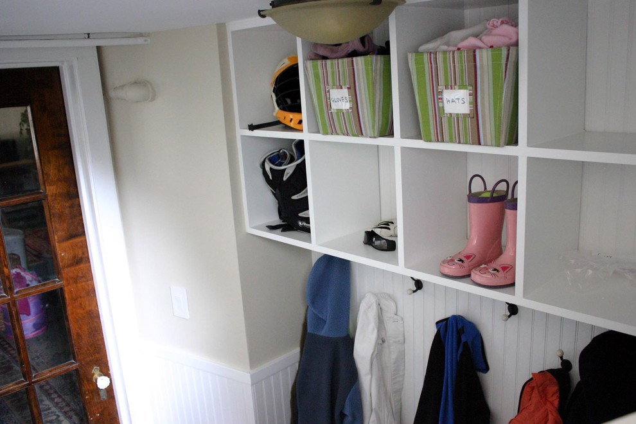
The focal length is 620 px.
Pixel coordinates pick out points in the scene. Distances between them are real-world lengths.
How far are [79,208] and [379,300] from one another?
1.22 meters

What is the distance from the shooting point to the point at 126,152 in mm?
2418

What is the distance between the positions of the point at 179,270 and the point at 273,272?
1.26 ft

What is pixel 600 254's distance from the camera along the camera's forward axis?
1539 mm

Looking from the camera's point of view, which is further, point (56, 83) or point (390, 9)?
point (56, 83)

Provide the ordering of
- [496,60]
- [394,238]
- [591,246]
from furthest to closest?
[394,238], [591,246], [496,60]

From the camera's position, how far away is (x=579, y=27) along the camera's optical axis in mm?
1442

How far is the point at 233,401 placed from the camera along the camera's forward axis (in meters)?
2.33

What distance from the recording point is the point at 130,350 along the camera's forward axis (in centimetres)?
258

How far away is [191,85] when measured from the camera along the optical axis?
2.11m

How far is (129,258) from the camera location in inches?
100.0

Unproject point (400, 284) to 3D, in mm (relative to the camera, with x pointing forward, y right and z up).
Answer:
(2107, 281, -248)

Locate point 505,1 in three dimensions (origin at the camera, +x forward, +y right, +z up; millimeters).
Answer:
(1540, 466, 523)

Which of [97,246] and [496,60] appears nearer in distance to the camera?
[496,60]

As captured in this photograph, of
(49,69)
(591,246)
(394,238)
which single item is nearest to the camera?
(591,246)

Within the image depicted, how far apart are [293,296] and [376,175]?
0.60 meters

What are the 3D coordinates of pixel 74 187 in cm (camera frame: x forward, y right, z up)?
(239, -94, 9)

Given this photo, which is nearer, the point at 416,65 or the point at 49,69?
the point at 416,65

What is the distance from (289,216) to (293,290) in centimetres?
39

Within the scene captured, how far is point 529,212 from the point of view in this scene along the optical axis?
1388 millimetres

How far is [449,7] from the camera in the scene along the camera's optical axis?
62.9 inches

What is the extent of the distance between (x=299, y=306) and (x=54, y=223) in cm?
98

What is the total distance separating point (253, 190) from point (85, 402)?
3.89ft
